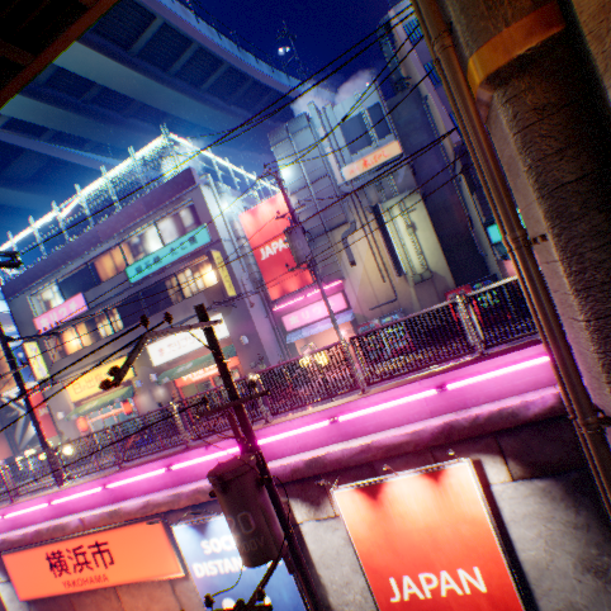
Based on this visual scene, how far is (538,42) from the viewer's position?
4.80 meters

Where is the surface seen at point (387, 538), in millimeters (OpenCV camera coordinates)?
(1568, 4477, 7444)

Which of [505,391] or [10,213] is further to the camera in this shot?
[10,213]

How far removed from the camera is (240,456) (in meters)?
6.84

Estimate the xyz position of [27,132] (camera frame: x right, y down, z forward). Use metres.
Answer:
(-21.45, -13.16, 32.16)

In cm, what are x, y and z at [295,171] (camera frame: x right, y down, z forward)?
(-49, -662, 2107)

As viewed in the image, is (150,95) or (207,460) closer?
(207,460)

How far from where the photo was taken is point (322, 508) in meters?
8.52

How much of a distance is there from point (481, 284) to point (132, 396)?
782 inches

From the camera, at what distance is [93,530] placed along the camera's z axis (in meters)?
10.6

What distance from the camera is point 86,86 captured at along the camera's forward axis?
30.1 metres

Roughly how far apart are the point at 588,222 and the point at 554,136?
106 centimetres

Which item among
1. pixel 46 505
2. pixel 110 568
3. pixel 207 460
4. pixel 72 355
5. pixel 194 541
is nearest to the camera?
pixel 194 541

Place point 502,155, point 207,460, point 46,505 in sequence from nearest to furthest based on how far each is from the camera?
1. point 502,155
2. point 207,460
3. point 46,505

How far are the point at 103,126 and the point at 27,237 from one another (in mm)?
22436

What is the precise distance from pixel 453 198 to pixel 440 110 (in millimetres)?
5166

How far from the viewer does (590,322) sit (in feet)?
16.1

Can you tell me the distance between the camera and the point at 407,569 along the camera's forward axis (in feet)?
24.1

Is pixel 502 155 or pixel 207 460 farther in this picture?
pixel 207 460

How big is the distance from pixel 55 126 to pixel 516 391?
113 ft

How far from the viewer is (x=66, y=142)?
35.1 metres

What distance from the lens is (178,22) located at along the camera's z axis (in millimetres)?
28749

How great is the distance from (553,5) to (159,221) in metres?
20.8
